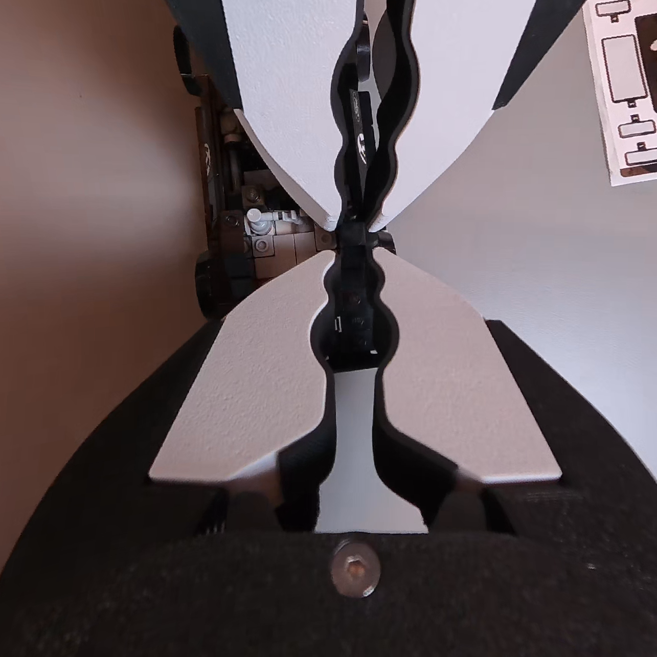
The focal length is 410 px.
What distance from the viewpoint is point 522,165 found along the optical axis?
0.177 m

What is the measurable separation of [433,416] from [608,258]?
6.22 inches

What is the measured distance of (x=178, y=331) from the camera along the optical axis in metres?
0.185

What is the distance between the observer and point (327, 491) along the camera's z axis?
186 mm

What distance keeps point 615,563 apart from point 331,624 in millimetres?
37

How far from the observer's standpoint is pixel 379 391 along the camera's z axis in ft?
0.260

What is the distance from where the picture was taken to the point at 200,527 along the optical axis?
0.063 meters

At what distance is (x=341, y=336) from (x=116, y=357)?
10.1 centimetres

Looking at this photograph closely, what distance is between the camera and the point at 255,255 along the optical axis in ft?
0.507

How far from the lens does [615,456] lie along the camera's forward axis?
66 mm

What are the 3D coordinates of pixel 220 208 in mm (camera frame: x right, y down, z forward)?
(-41, -47, 157)

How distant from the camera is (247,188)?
152mm

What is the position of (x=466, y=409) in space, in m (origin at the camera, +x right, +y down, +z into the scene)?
(0.025, 0.014, 0.075)

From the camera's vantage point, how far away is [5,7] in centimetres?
18.0

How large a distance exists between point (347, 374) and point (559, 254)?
0.110 meters

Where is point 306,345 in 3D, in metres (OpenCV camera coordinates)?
(-0.004, 0.003, 0.090)
